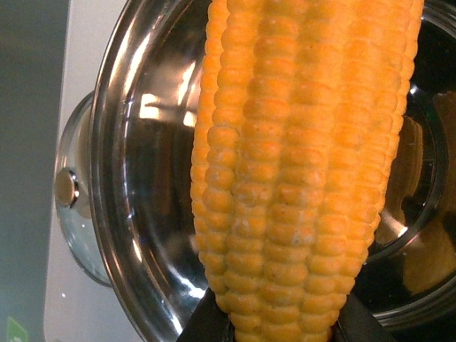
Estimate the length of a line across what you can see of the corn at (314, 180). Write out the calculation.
True size ~ 3.9 cm
Edges: (191, 166), (385, 189)
Size in the image = sqrt((385 - 191)**2 + (189 - 166)**2) = 195 px
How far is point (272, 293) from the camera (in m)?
0.066
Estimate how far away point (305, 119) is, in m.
0.062
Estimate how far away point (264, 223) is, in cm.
6.6
